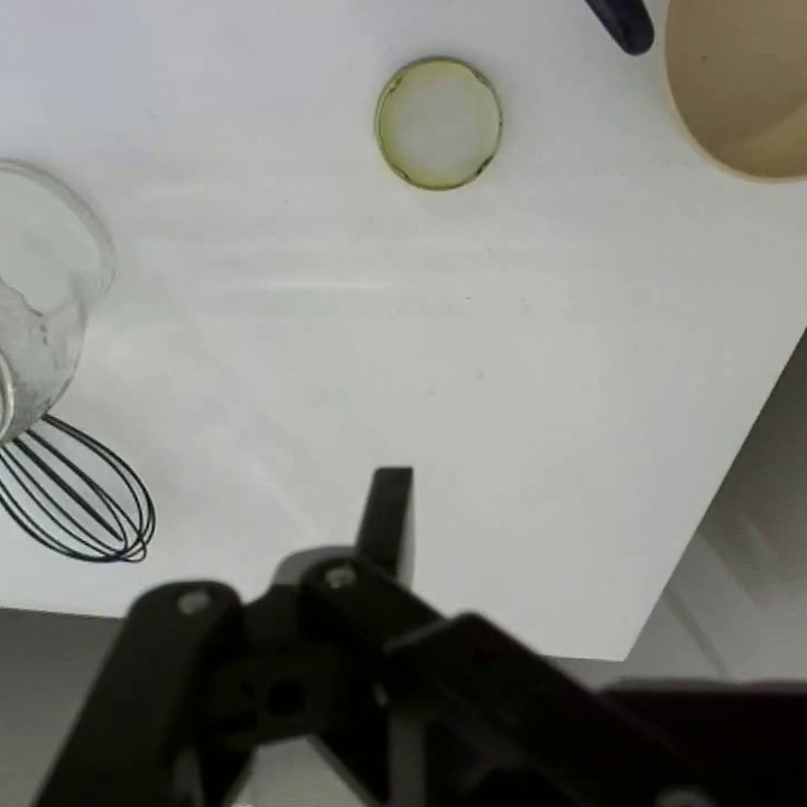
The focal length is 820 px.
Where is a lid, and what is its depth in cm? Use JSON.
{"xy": [437, 124], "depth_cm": 43.2}
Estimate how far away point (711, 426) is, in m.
0.575
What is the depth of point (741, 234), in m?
0.505
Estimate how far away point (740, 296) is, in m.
0.527
